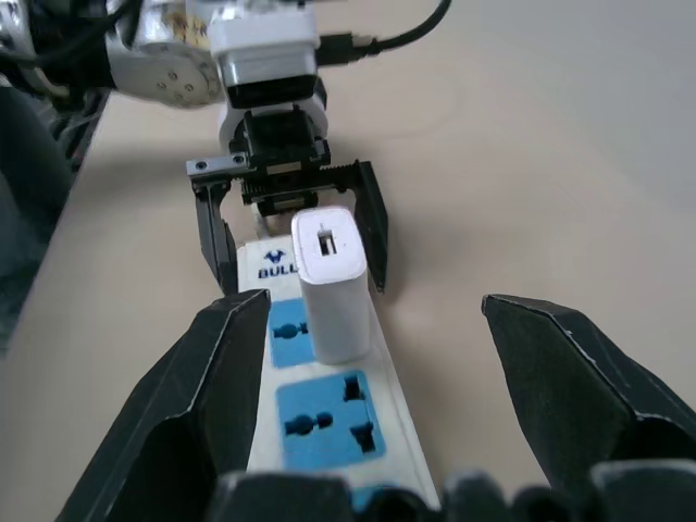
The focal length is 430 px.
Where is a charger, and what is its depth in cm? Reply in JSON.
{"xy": [332, 284], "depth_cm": 13.7}
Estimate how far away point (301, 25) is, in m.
0.17
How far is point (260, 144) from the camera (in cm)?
21.8
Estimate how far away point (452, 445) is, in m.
0.17
